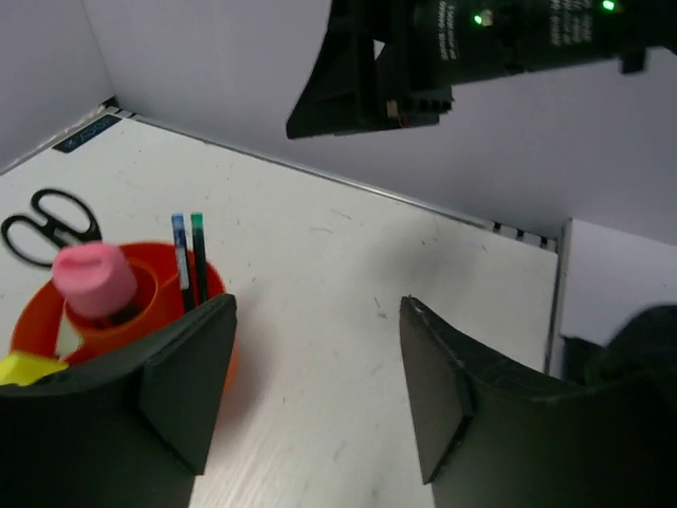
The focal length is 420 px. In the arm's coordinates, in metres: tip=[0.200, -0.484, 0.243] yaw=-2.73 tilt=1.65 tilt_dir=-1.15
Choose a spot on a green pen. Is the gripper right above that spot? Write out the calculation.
Green pen: at (198, 246)
Where the gripper would land: (307, 488)
Gap right in the image ≈ -0.095 m
Gap up in the image ≈ 0.143 m
Image right, in the arm's axes = (cos(yaw), sin(yaw)) = (cos(-2.73), sin(-2.73)) = (-0.916, -0.400)
Image up, in the arm's axes = (-sin(yaw), cos(yaw)) = (0.400, -0.916)
Move = gap right × image right + gap up × image up = -0.095 × (-0.916, -0.400) + 0.143 × (0.400, -0.916) = (0.144, -0.093) m
Target = tip + move = (0.200, -0.484) + (0.144, -0.093) = (0.344, -0.577) m
Length of the move = √(0.144² + (-0.093)²) = 0.171 m
Lined up (within 0.02 m)? 0.171 ≥ 0.02, so no
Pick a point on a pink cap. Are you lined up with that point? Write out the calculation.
Pink cap: at (92, 275)
Where the gripper would land: (307, 488)
Gap right in the image ≈ -0.135 m
Gap up in the image ≈ 0.072 m
Image right, in the arm's axes = (cos(yaw), sin(yaw)) = (cos(-2.73), sin(-2.73)) = (-0.916, -0.400)
Image up, in the arm's axes = (-sin(yaw), cos(yaw)) = (0.400, -0.916)
Move = gap right × image right + gap up × image up = -0.135 × (-0.916, -0.400) + 0.072 × (0.400, -0.916) = (0.152, -0.012) m
Target = tip + move = (0.200, -0.484) + (0.152, -0.012) = (0.352, -0.496) m
Length of the move = √(0.152² + (-0.012)²) = 0.152 m
Lined up (within 0.02 m)? 0.152 ≥ 0.02, so no
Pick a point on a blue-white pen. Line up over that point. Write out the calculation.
Blue-white pen: at (180, 264)
Where the gripper would land: (307, 488)
Gap right in the image ≈ -0.105 m
Gap up in the image ≈ 0.125 m
Image right, in the arm's axes = (cos(yaw), sin(yaw)) = (cos(-2.73), sin(-2.73)) = (-0.916, -0.400)
Image up, in the arm's axes = (-sin(yaw), cos(yaw)) = (0.400, -0.916)
Move = gap right × image right + gap up × image up = -0.105 × (-0.916, -0.400) + 0.125 × (0.400, -0.916) = (0.146, -0.073) m
Target = tip + move = (0.200, -0.484) + (0.146, -0.073) = (0.346, -0.557) m
Length of the move = √(0.146² + (-0.073)²) = 0.163 m
Lined up before the move (within 0.02 m)? 0.163 ≥ 0.02, so no
